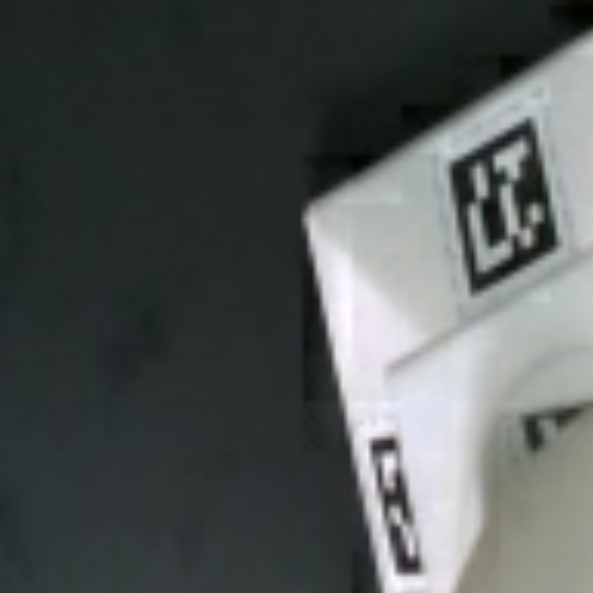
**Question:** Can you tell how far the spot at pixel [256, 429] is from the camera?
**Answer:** Approximately 24.3 cm.

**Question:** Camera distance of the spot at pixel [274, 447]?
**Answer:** I'd estimate 24.3 cm.

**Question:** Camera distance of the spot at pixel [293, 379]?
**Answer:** Somewhere near 24.1 cm.

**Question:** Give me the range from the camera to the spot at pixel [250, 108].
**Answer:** 23.6 cm, roughly.

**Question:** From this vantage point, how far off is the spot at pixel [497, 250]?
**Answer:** Roughly 21.4 cm from the viewpoint.

